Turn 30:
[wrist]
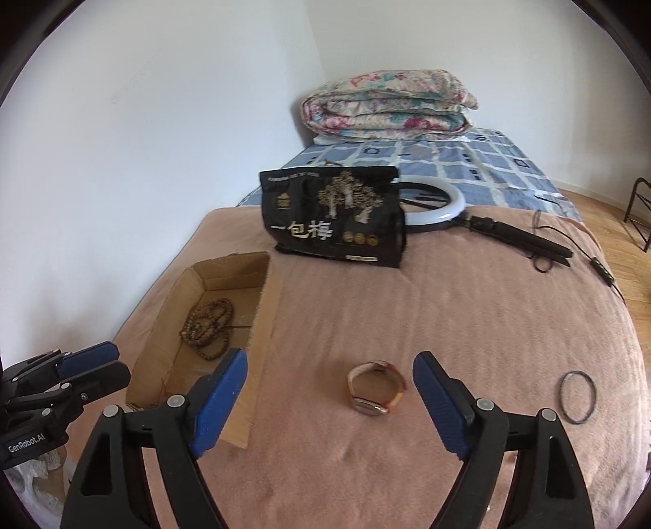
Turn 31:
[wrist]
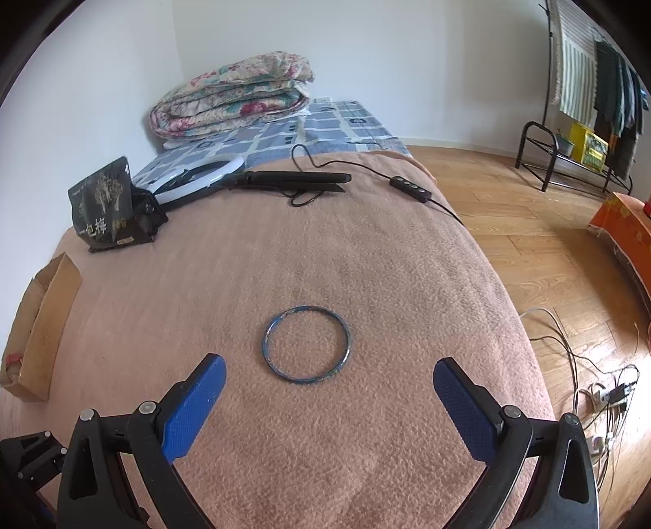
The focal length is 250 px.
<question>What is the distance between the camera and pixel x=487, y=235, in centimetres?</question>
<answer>Approx. 75.8 centimetres.</answer>
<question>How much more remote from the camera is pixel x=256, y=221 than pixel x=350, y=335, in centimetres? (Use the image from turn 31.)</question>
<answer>Approx. 12.7 centimetres.</answer>
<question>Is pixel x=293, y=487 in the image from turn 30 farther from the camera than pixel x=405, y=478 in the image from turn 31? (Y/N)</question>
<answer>Y.</answer>
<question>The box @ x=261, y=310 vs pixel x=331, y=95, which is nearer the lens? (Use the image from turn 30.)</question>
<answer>The box @ x=261, y=310.</answer>
